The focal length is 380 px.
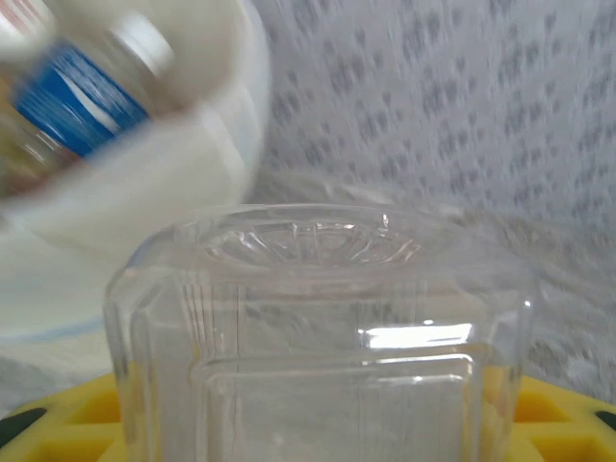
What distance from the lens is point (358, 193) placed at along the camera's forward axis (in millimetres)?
560

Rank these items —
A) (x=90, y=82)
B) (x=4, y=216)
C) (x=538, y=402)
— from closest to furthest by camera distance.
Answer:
(x=538, y=402) → (x=4, y=216) → (x=90, y=82)

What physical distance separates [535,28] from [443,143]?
0.170m

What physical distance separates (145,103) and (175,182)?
0.126m

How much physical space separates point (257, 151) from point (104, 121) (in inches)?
4.03

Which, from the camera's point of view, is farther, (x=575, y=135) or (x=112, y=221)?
(x=575, y=135)

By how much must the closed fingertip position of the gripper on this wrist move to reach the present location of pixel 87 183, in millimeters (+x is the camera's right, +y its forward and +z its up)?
(-84, 44, 53)

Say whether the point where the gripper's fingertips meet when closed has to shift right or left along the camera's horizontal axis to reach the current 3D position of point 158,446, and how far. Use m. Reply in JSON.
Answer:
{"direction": "left", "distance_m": 0.025}

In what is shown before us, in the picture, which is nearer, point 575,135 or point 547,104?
point 547,104

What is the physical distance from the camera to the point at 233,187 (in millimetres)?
172

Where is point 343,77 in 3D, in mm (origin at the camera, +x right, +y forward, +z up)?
(35, 431, 177)

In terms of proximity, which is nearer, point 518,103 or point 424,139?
point 518,103

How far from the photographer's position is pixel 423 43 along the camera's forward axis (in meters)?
0.393

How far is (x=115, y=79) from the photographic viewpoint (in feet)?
0.752

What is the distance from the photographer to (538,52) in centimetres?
39.6

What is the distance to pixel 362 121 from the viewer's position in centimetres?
48.6

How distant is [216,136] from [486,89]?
393 mm

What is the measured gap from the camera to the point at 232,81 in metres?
0.179

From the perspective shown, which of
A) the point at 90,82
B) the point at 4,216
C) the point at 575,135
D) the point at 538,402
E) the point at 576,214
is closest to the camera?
the point at 538,402

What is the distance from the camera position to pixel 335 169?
22.33 inches

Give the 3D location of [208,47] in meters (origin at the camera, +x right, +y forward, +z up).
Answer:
(-0.070, 0.252, 0.123)

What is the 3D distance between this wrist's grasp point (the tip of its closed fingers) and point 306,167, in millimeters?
487

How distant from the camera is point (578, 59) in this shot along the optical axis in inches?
15.80

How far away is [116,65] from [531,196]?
607 millimetres

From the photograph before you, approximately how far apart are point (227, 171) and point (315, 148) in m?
0.378

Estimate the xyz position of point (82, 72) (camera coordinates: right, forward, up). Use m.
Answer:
(-0.131, 0.213, 0.091)

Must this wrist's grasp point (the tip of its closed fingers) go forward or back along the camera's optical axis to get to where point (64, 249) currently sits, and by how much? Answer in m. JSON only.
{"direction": "forward", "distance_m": 0.044}
